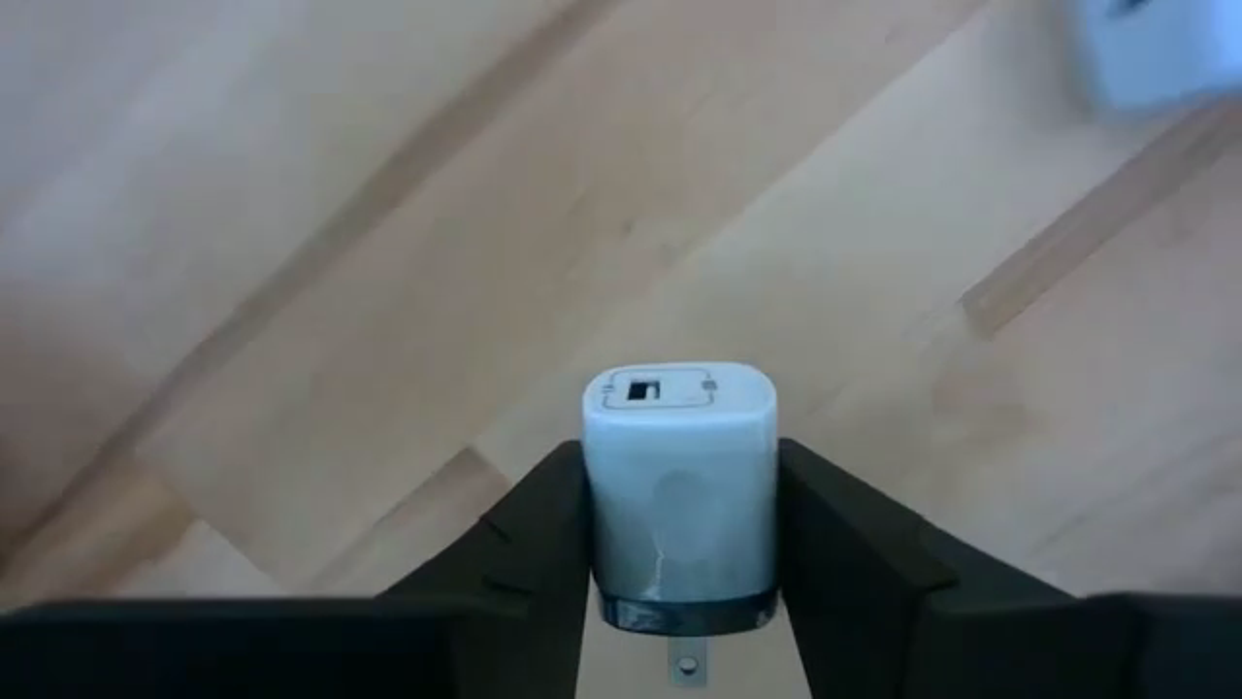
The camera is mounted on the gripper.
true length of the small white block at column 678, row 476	1.6 in
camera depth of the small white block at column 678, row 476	3.3 in
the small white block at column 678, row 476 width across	1.0 in
